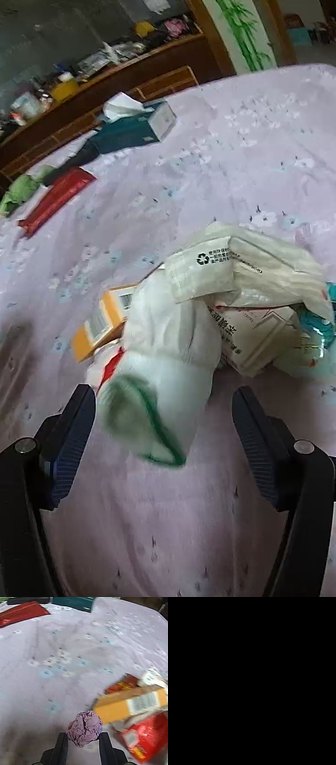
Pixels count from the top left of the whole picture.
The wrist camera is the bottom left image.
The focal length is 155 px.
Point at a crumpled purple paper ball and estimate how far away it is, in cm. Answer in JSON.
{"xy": [85, 732], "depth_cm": 11.6}
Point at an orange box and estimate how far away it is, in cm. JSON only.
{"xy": [132, 706], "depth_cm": 19.9}
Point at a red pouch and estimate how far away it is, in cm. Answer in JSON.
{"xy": [19, 615], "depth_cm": 35.5}
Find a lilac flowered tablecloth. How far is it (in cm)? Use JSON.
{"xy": [24, 686], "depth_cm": 24.8}
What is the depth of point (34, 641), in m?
0.32
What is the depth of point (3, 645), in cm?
29.7
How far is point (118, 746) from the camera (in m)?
0.22
